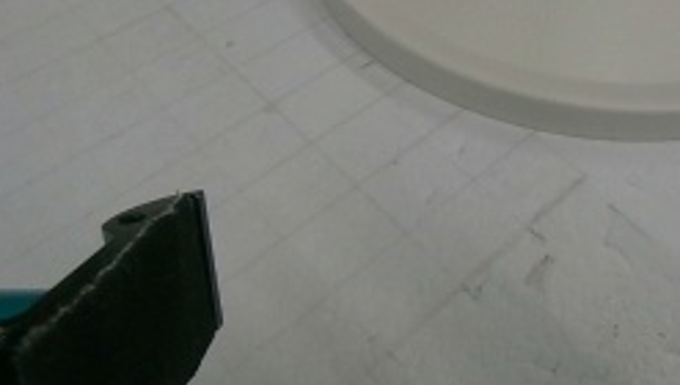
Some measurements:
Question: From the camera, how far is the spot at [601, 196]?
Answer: 14.9 centimeters

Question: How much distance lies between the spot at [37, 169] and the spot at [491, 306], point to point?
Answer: 12.3 centimeters

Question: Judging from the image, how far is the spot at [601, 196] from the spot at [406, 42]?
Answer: 7.0 centimeters

